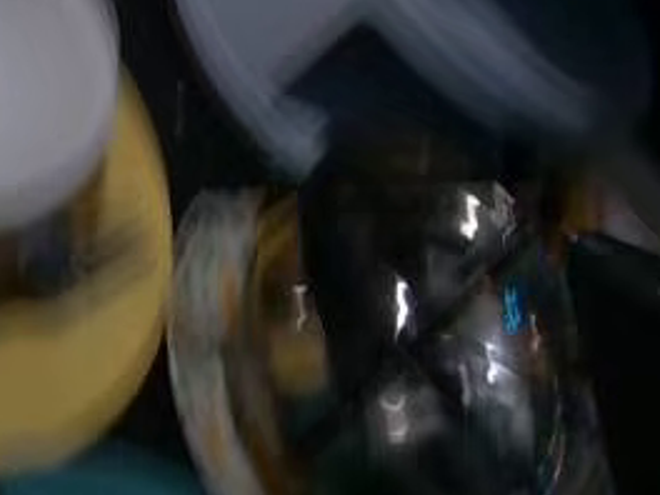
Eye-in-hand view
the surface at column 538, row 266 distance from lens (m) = 0.442
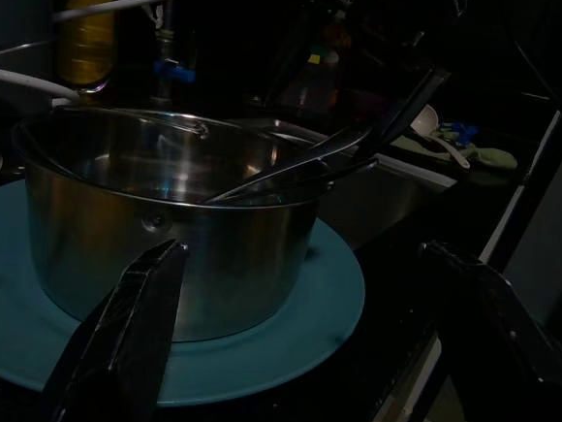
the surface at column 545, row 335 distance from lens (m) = 0.069
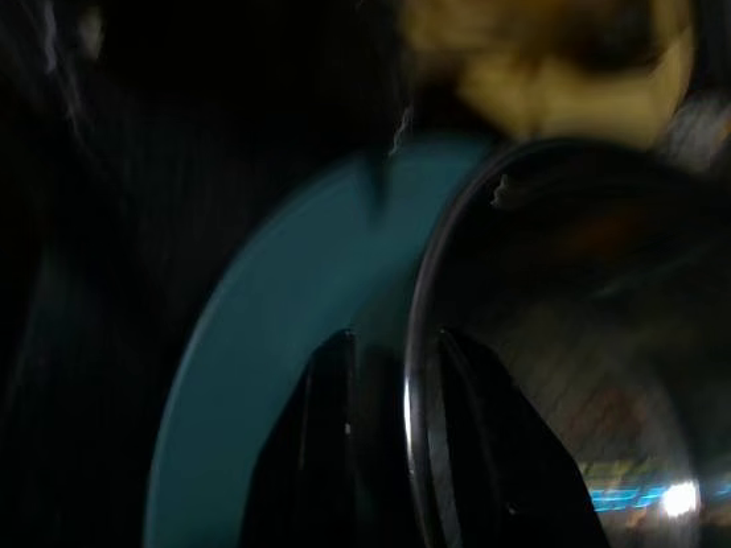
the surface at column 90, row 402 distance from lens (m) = 0.119
